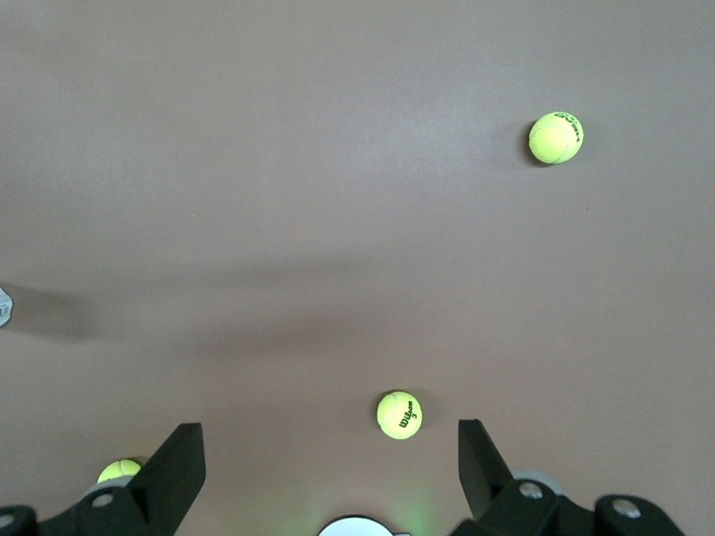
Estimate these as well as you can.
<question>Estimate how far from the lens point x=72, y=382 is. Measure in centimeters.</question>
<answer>69.7 centimeters.</answer>
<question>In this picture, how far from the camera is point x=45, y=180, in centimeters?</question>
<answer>63.9 centimeters.</answer>
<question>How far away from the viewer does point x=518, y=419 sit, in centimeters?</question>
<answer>69.1 centimeters.</answer>
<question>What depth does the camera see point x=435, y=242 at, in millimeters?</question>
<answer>644 millimeters.</answer>
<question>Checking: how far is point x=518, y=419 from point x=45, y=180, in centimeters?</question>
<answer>81.8 centimeters.</answer>
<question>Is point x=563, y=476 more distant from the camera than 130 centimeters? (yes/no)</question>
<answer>No.</answer>
